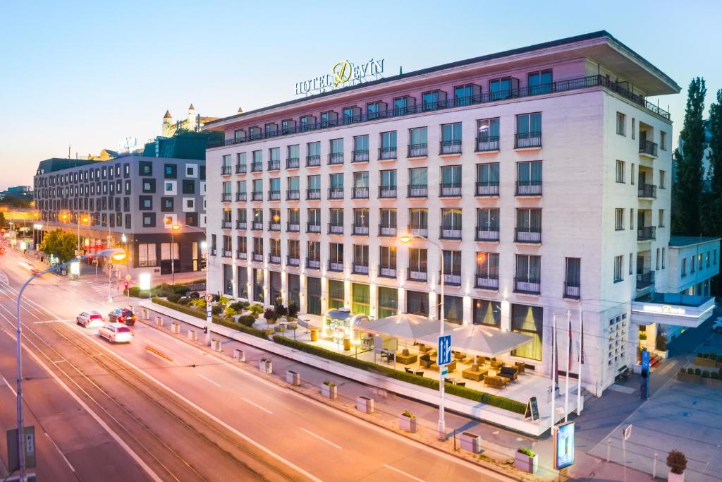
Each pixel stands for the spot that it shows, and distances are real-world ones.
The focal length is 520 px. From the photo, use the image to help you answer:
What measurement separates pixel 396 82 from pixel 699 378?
111ft

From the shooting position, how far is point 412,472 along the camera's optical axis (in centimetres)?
2366

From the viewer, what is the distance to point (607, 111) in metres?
35.4

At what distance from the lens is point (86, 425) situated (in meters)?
28.6

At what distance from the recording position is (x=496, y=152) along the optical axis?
4034 centimetres

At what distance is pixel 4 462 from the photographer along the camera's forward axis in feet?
80.8

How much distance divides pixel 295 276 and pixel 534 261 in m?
29.0

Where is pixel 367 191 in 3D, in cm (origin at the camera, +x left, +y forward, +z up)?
(-65, 5047, 478)

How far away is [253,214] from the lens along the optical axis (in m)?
64.3

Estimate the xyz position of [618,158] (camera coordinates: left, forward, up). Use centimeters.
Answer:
(-1829, 3706, 587)

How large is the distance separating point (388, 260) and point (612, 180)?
2038 centimetres

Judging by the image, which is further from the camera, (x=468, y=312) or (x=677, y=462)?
(x=468, y=312)

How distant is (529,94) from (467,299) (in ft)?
55.6

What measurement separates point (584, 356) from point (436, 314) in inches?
494

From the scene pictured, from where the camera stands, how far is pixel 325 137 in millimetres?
54438

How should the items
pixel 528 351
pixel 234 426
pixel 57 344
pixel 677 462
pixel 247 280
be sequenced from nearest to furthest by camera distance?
pixel 677 462
pixel 234 426
pixel 528 351
pixel 57 344
pixel 247 280

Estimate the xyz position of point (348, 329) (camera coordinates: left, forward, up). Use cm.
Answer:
(108, 4575, -780)

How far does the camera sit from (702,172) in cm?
6669

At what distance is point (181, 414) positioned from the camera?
99.6 feet

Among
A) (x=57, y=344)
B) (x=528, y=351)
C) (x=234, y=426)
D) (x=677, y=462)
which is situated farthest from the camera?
(x=57, y=344)

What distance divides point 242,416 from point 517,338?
19067 millimetres

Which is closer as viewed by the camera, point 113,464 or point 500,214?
point 113,464

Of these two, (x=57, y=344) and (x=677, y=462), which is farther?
(x=57, y=344)
